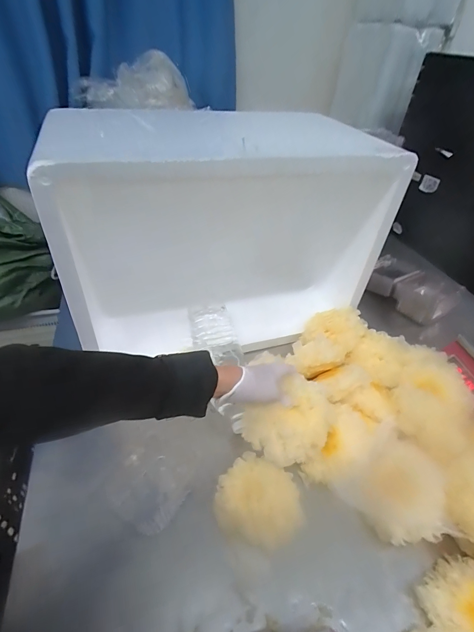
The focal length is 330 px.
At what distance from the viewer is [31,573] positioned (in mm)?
428

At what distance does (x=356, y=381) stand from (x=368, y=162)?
36.6 centimetres

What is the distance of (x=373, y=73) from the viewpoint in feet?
4.382

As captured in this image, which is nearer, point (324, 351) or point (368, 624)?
point (368, 624)

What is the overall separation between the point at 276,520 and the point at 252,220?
606mm

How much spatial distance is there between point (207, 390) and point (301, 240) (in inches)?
20.84

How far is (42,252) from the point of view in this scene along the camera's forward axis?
139.8 cm

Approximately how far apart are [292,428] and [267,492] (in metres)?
0.093

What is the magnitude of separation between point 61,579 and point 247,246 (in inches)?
28.14

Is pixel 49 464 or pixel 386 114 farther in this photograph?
pixel 386 114

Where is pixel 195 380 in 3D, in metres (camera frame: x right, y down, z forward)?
(-0.053, 0.082, 0.420)

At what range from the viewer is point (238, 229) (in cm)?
80.8

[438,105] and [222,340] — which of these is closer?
[222,340]

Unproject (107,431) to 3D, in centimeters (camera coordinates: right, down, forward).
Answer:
(-20.6, 18.4, 53.0)

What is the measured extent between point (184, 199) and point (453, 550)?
0.755 metres

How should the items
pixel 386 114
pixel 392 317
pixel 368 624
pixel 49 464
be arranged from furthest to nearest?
pixel 386 114, pixel 392 317, pixel 49 464, pixel 368 624

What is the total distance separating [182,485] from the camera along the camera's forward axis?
50.9 centimetres

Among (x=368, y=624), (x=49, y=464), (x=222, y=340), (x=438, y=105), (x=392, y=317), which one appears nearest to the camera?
(x=368, y=624)

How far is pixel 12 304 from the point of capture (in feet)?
4.678

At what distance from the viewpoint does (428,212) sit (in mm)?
1157

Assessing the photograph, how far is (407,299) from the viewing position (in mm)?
833

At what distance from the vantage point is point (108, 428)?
0.530 meters

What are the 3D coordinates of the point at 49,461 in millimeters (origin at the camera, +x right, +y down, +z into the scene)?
(-284, 220, 504)
